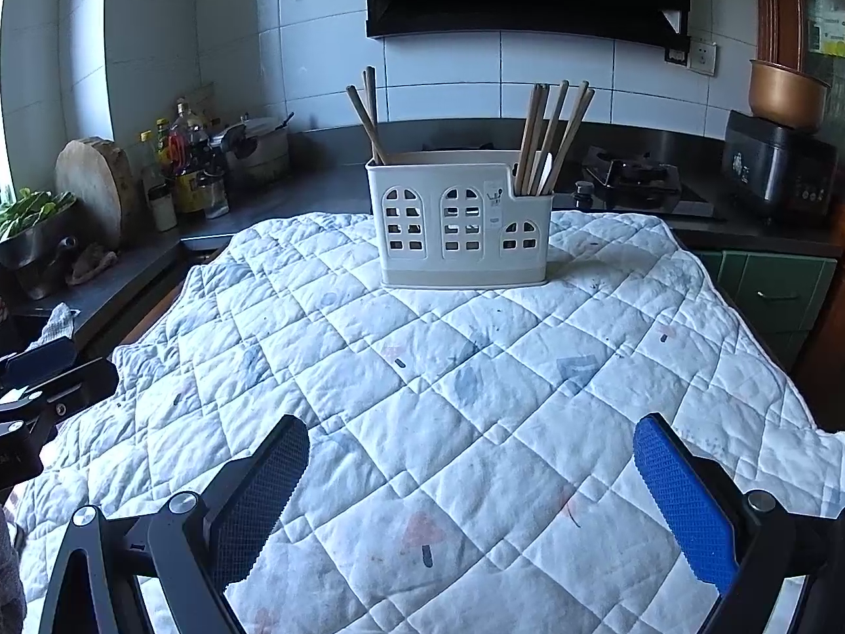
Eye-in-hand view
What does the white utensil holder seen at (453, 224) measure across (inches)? 7.4 in
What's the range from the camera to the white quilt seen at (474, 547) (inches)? 8.2 in
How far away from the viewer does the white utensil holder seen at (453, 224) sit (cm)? 41.9 cm
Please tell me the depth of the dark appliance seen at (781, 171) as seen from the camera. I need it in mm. 669 mm
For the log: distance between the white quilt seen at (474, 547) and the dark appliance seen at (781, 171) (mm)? 950 mm
